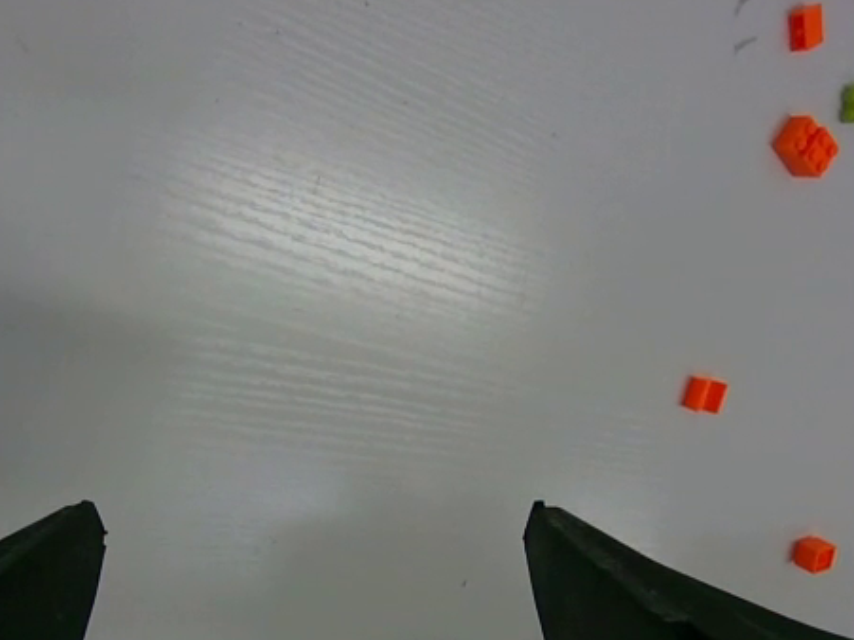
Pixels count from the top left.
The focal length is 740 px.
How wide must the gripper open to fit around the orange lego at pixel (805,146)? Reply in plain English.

The true width of the orange lego at pixel (805,146) is 2.8cm.

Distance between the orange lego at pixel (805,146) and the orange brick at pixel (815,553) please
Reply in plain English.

Straight-line distance, the orange lego at pixel (805,146) to the orange brick at pixel (815,553): 23.6cm.

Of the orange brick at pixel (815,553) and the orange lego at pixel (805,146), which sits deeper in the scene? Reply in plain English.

Between the orange lego at pixel (805,146) and the orange brick at pixel (815,553), the one that lies farther from the camera is the orange brick.

